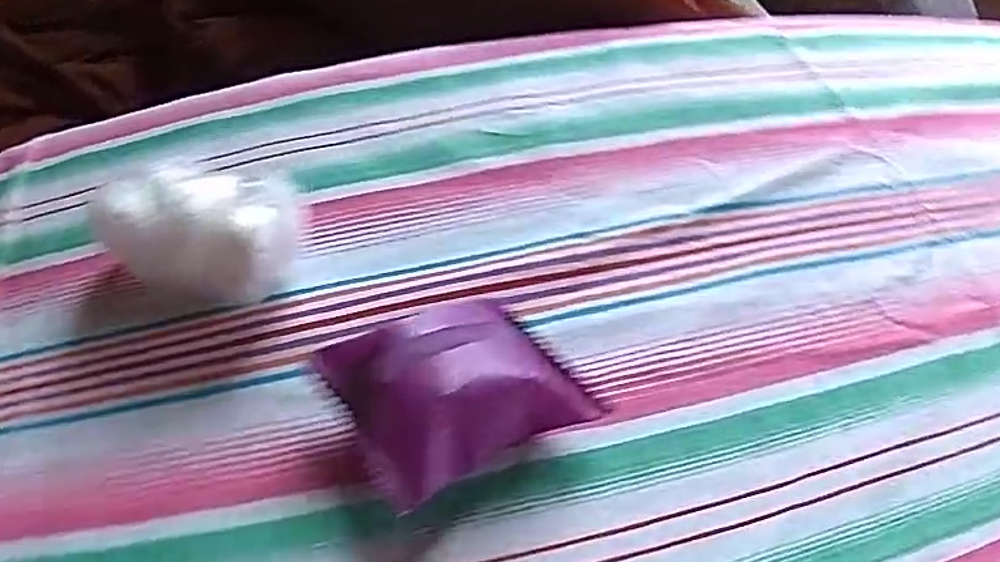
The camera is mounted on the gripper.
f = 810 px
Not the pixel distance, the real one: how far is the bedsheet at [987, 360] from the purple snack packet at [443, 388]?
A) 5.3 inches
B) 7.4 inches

B)

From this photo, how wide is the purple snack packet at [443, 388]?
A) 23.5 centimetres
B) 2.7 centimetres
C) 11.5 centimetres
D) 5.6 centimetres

D)

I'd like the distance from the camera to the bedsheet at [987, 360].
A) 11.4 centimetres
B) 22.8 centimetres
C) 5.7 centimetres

B)

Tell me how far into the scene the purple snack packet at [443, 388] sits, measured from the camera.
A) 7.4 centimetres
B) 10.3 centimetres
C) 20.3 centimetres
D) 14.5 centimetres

C)

